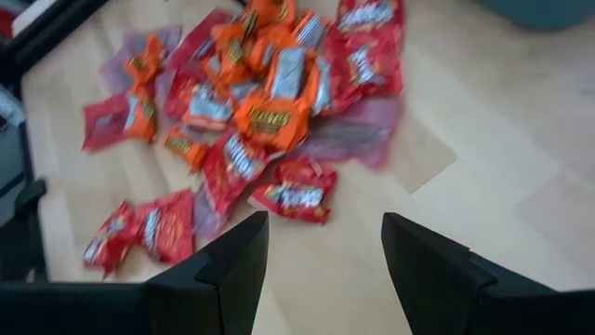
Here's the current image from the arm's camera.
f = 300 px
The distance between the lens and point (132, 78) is 408 mm.
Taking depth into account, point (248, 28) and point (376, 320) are 306 mm apart.
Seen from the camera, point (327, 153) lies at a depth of 269 mm.
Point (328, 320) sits 229 mm from the camera.
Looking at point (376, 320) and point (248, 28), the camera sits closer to point (376, 320).
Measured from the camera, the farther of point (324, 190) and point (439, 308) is point (324, 190).
